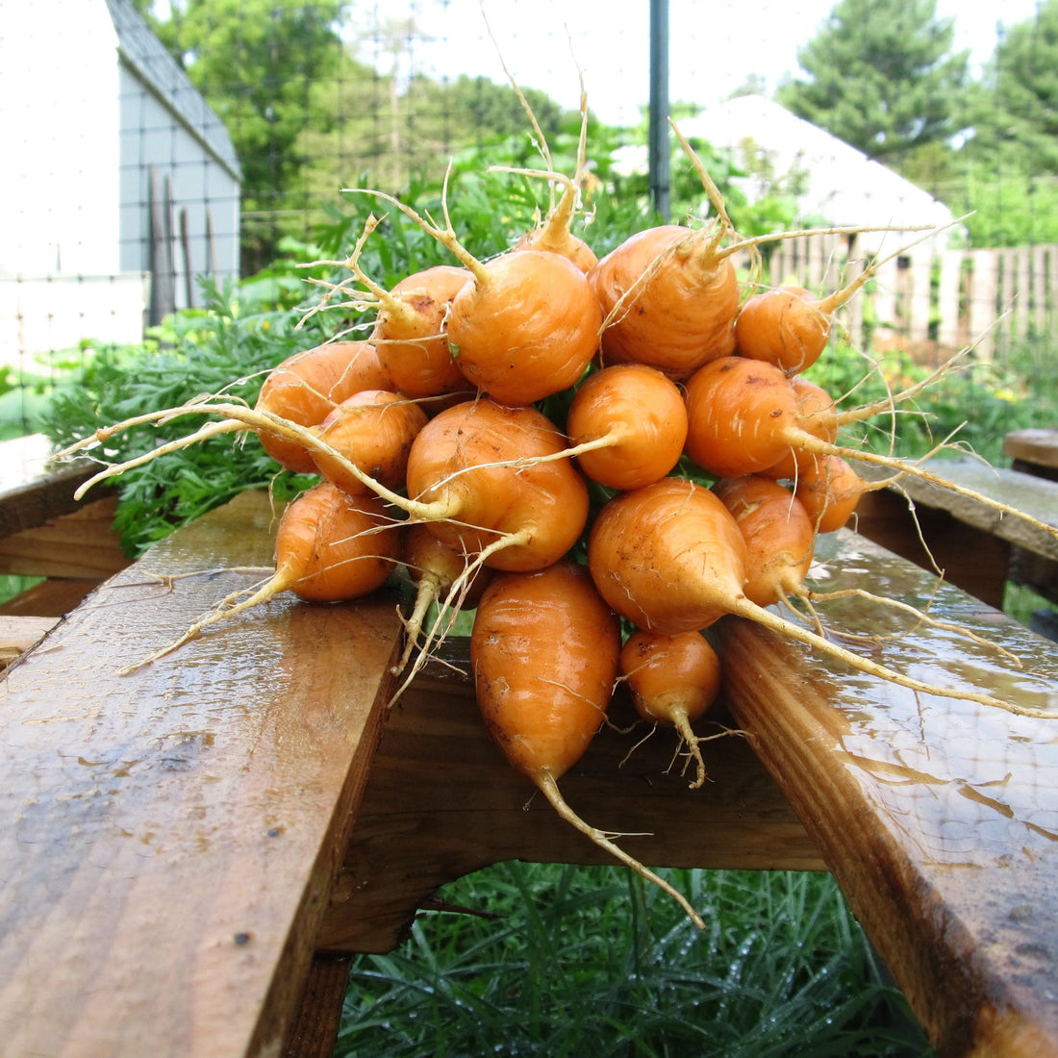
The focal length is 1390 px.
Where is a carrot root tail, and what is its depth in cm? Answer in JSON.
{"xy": [609, 845], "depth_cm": 34.2}
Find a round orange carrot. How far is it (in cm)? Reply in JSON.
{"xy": [702, 573], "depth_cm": 34.9}
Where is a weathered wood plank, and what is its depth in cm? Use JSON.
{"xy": [506, 820], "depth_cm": 42.4}
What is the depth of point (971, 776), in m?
0.294
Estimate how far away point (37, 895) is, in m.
0.257
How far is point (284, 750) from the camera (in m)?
0.299
